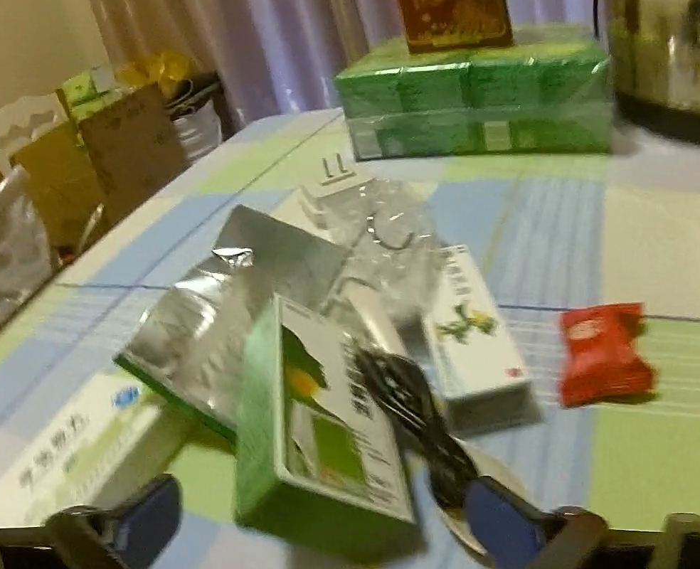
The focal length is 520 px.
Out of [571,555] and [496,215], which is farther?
[496,215]

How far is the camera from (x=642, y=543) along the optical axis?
7.3cm

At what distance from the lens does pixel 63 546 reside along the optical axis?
70mm

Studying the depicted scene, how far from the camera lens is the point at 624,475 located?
187mm

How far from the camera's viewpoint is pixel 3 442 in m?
0.29

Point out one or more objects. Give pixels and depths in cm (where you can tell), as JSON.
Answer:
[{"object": "white flower-printed box", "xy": [474, 333], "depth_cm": 24.5}, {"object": "black cable", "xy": [410, 402]}, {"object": "steel kettle", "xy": [695, 19], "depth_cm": 39.8}, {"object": "green box", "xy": [319, 432], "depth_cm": 18.3}]

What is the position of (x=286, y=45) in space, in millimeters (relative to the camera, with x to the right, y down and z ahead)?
(-183, -737, 1513)

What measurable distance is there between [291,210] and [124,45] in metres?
1.68

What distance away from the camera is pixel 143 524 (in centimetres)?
9.7

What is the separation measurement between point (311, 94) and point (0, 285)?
1038 mm

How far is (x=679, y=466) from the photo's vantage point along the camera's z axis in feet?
0.60

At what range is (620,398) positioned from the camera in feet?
0.73

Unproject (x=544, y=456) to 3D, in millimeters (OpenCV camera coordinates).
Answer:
(83, 70, 206)

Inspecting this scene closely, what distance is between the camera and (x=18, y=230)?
1.05 metres

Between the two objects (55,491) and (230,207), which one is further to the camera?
(230,207)

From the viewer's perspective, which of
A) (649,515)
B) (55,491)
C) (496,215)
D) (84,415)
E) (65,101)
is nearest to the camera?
(649,515)

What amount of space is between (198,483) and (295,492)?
98mm

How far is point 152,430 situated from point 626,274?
286mm
